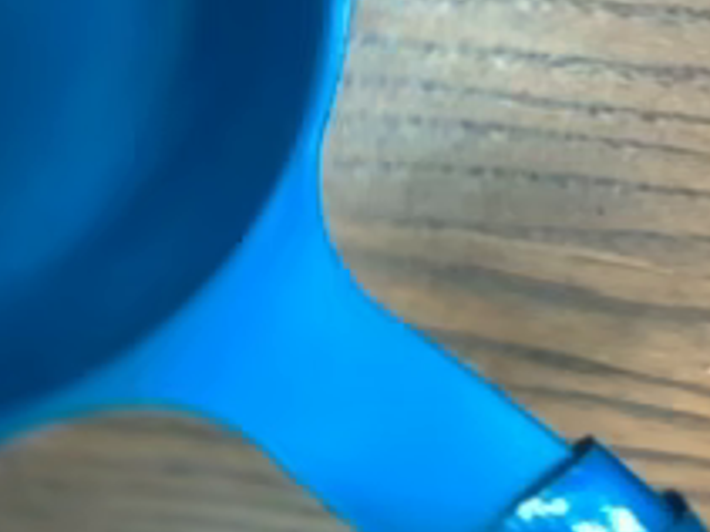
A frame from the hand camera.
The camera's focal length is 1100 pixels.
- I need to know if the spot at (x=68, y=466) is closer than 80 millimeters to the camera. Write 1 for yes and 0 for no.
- 0
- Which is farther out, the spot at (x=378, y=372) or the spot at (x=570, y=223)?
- the spot at (x=570, y=223)
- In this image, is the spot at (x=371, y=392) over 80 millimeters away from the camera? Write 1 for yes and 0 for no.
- 1
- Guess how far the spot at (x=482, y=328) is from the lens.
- 155 millimeters
